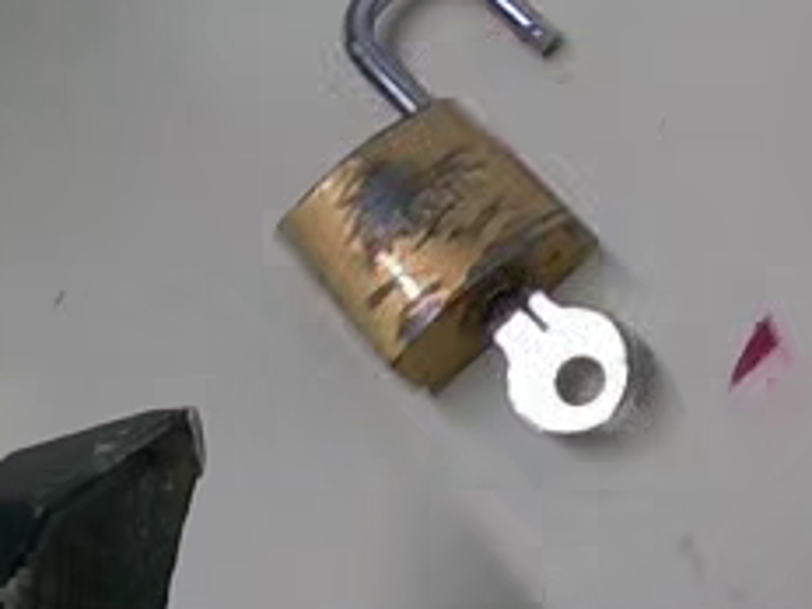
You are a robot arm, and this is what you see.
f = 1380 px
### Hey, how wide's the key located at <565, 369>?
15 mm

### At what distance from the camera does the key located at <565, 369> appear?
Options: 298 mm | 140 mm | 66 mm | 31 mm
140 mm

